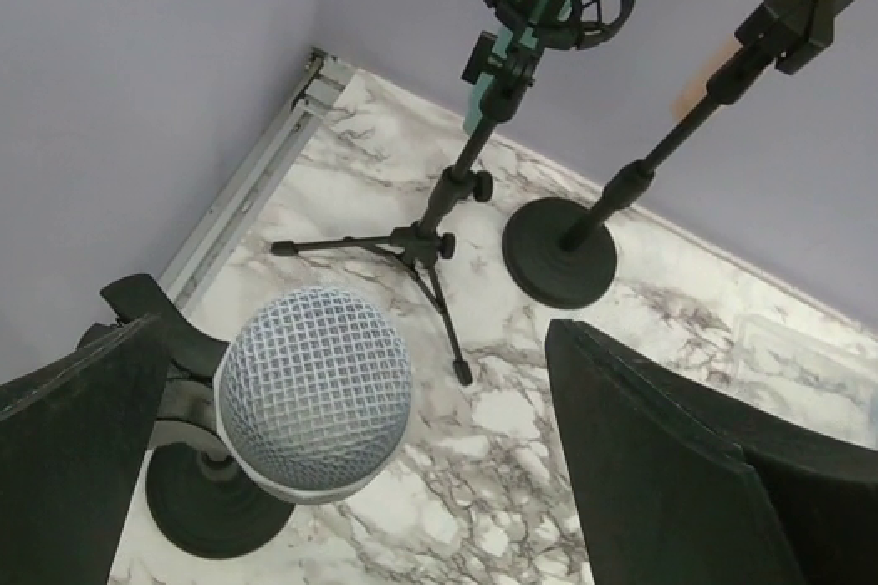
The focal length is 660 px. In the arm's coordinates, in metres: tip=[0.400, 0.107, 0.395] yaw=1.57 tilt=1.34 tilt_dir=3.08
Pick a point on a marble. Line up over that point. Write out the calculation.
Marble: at (457, 552)
Where the gripper would land: (361, 337)
Error right in the image ≈ 0.140 m
Error up in the image ≈ -0.031 m
Image right, in the arm's axes = (cos(yaw), sin(yaw)) = (cos(1.57), sin(1.57)) = (0.001, 1.000)
Image up, in the arm's axes = (-sin(yaw), cos(yaw)) = (-1.000, 0.001)
Move = error right × image right + error up × image up = 0.140 × (0.001, 1.000) + (-0.031) × (-1.000, 0.001) = (0.031, 0.140) m
Target = tip + move = (0.400, 0.107) + (0.031, 0.140) = (0.431, 0.247) m
Distance to move = √(0.031² + 0.140²) = 0.143 m
Lined up already (within 0.02 m)? 0.143 ≥ 0.02, so no
